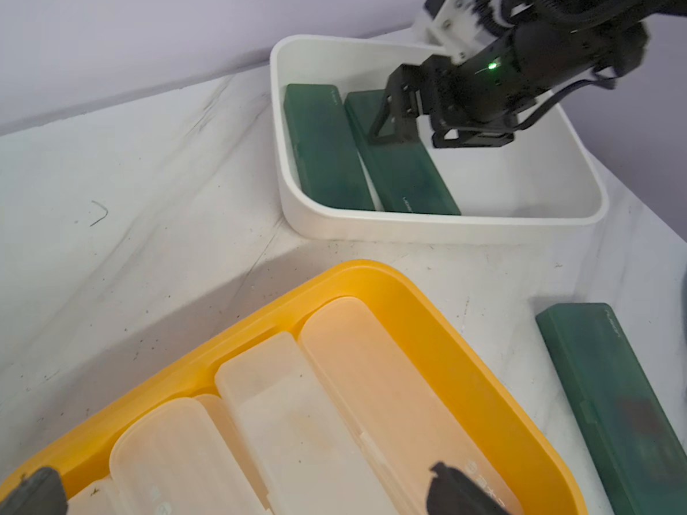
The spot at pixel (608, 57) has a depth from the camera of twelve inches.
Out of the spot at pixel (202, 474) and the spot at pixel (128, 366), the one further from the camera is the spot at pixel (128, 366).
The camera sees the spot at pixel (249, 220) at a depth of sixteen inches.
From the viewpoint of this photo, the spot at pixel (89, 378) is eleven inches away.
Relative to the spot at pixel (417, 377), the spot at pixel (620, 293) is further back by seven inches.
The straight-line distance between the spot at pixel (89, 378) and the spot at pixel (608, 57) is eighteen inches.
